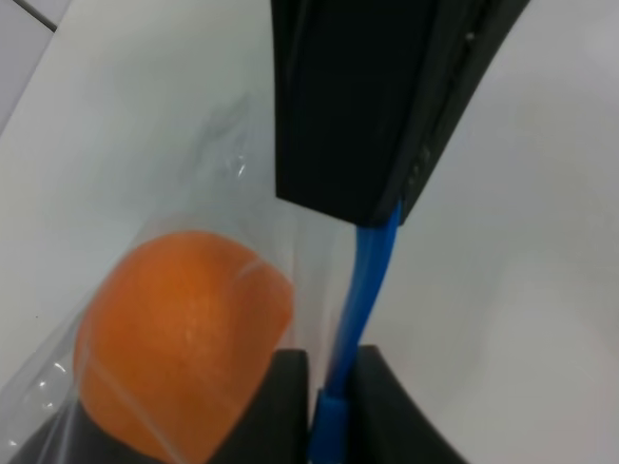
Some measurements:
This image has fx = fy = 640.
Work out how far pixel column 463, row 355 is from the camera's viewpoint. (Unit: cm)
25.0
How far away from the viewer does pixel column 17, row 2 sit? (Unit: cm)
46.6
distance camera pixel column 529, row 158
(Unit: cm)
26.8
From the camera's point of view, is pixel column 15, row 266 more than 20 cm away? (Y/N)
Y
